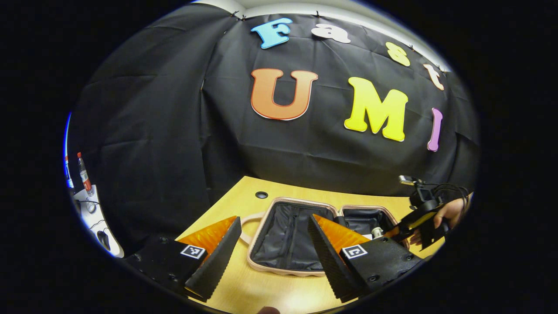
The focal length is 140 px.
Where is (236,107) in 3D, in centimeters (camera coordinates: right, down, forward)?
(-19.4, -27.1, 58.6)

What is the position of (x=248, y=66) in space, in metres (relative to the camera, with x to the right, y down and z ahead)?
(-0.145, -0.510, 0.525)

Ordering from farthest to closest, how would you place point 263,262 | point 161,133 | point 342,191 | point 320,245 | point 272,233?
point 342,191 → point 161,133 → point 272,233 → point 263,262 → point 320,245

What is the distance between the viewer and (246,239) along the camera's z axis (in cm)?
28.7

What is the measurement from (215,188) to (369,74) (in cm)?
105.7

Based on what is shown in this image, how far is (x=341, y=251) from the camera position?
65 millimetres

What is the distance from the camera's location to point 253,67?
0.525 metres

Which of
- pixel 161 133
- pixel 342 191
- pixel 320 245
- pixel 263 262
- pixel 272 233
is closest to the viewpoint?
pixel 320 245

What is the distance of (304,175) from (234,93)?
1.813ft

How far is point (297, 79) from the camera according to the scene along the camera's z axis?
510mm

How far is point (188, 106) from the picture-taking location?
1.725 feet

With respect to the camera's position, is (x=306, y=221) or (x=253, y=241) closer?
(x=253, y=241)

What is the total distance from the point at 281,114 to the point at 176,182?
2.087ft

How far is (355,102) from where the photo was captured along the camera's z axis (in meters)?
0.482

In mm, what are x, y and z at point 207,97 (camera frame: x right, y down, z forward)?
(-361, -357, 574)

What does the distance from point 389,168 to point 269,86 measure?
724mm

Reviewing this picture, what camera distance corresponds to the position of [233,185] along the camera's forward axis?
73.0 centimetres

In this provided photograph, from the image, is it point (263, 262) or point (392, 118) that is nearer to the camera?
point (263, 262)

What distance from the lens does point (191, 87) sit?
0.494 metres

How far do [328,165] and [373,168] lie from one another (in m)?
0.228

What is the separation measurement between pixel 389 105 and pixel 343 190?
1.736ft

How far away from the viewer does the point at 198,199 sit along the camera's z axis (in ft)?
2.169

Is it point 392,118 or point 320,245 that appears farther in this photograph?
point 392,118
